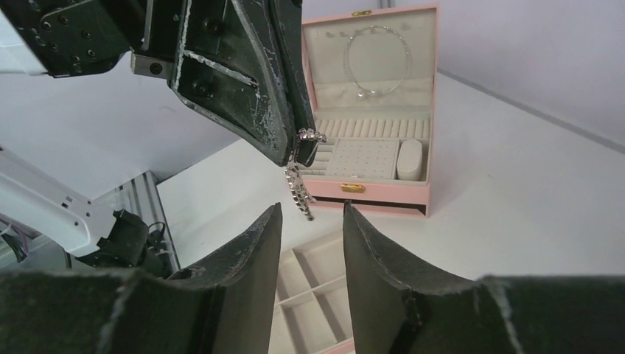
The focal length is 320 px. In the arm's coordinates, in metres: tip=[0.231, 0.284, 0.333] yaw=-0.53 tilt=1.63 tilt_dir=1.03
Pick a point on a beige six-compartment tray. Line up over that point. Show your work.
Beige six-compartment tray: at (311, 326)
Going straight down, the gripper lands at: (311, 213)
Error right in the image ≈ -0.083 m
Error up in the image ≈ 0.053 m (as if seen from straight overhead; perspective puts the point's pixel below the landing spot)
Image right, in the arm's axes = (cos(yaw), sin(yaw)) = (cos(-0.53), sin(-0.53)) = (0.863, -0.506)
Image up, in the arm's axes = (-sin(yaw), cos(yaw)) = (0.506, 0.863)
Move = error right × image right + error up × image up = -0.083 × (0.863, -0.506) + 0.053 × (0.506, 0.863) = (-0.045, 0.088) m
Goal = tip + move = (0.231, 0.284) + (-0.045, 0.088) = (0.186, 0.372) m
Distance to move = √((-0.045)² + 0.088²) = 0.099 m
Lined up to begin with (within 0.02 m)? 0.099 ≥ 0.02, so no
